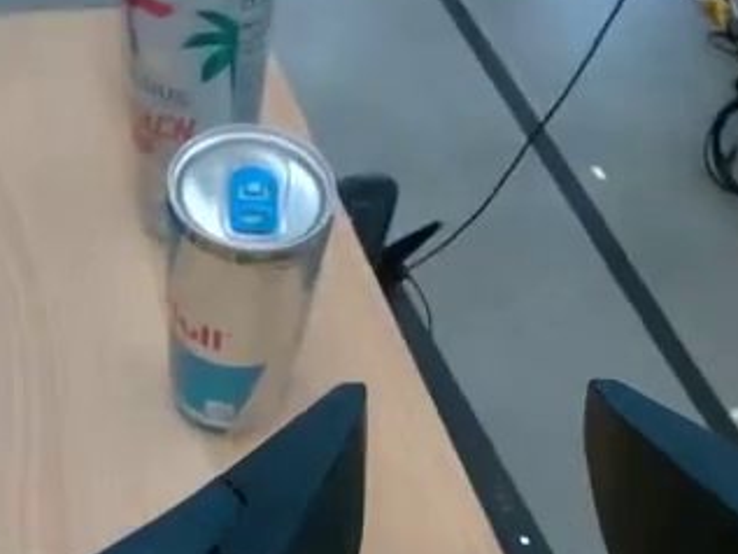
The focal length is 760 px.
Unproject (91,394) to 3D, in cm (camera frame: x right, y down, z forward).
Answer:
(-11.8, 5.1, 33.2)

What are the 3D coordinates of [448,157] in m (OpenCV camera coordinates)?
(0.201, -0.300, 1.891)

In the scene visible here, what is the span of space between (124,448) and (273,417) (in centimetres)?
6.3

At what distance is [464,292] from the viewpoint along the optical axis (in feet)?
5.444

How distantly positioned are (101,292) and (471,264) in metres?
1.392

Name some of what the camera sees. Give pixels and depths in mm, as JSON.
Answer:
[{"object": "shelf", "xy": [24, 345], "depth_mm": 339}, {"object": "slim blue-and-silver can", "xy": [240, 275], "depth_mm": 238}]

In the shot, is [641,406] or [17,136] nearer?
[641,406]

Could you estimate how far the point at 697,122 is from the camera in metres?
2.208

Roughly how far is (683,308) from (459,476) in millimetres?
1580

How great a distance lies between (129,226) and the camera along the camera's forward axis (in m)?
0.387

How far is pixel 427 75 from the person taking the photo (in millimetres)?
2055

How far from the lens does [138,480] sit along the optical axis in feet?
1.032

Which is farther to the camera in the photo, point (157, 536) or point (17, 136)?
point (17, 136)

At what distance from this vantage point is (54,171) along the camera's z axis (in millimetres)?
397

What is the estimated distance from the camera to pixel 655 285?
178.4cm

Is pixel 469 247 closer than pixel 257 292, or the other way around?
pixel 257 292

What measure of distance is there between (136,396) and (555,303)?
4.749ft

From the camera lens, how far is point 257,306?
25.3 centimetres
